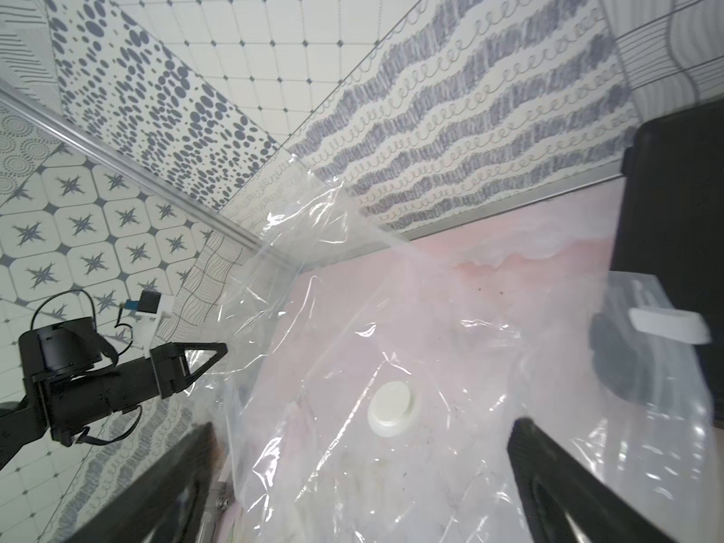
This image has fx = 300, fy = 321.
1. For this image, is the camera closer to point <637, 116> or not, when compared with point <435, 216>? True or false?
true
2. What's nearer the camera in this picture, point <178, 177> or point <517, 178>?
point <517, 178>
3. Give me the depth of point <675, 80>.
~28.0 cm
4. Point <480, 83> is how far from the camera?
~33.2 cm
